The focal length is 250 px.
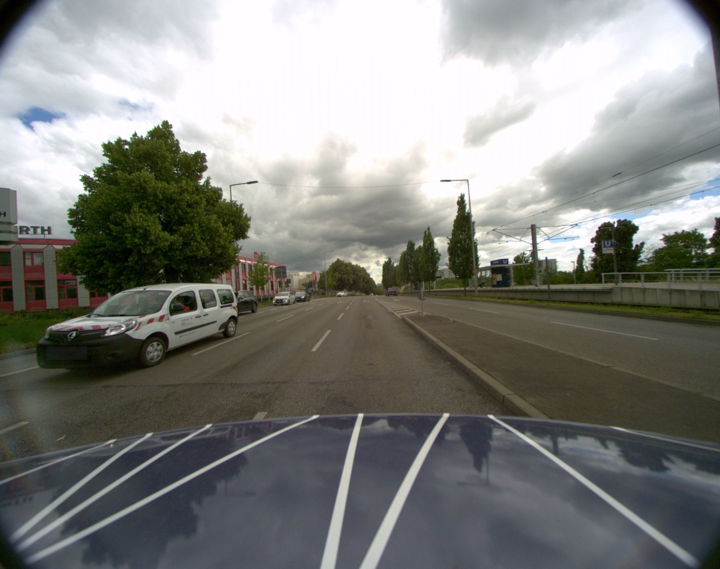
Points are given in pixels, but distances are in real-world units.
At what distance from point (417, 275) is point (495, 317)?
98.1ft

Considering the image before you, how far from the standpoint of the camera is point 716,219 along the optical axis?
29308 millimetres

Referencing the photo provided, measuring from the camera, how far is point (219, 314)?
7.73 m

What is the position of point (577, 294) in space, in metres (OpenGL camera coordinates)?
(16.57, -0.58, -19.36)

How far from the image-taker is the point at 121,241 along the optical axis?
1356 centimetres

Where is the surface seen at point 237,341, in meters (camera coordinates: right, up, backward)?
(-4.09, -1.80, -8.33)

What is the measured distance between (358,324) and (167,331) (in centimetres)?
698

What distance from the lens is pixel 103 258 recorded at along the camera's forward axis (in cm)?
1282

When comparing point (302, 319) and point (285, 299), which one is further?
point (285, 299)

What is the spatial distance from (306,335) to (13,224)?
21.2 meters

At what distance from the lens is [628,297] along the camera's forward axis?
15.9 m

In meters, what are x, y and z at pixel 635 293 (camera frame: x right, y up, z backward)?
(16.74, -0.36, -15.45)

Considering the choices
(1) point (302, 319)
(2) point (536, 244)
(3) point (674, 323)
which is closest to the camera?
(3) point (674, 323)

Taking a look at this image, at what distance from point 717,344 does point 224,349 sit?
41.1 ft

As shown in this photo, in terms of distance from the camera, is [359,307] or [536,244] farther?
[536,244]

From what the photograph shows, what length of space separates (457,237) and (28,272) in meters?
42.3

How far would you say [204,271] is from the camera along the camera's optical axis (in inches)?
720

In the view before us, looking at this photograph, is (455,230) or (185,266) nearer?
(185,266)

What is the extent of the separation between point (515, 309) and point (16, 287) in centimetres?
4291

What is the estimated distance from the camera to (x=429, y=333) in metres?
7.87

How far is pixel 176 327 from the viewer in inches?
236

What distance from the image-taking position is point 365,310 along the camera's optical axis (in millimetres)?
17314

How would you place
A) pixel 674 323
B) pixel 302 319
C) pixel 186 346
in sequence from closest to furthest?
pixel 186 346 → pixel 674 323 → pixel 302 319
